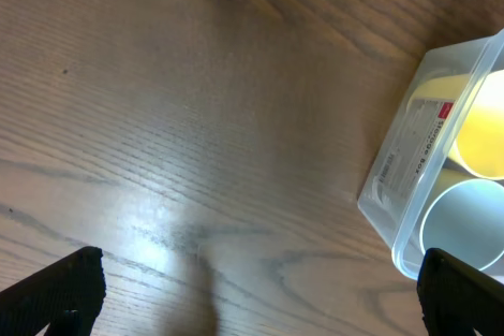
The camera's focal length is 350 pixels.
Query: In the left-right direction, how far is the yellow cup near [503, 137] from the fingers?
[a] 7.3in left
[b] 7.3in right
Result: b
